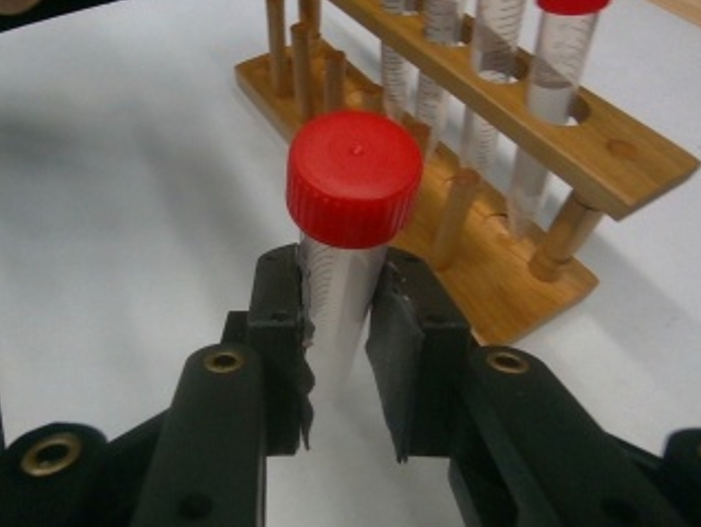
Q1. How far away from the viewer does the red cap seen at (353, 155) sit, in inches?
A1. 2.4in.

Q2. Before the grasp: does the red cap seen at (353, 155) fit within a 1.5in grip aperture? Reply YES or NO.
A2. YES.

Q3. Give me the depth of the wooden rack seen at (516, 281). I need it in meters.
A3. 0.215m.

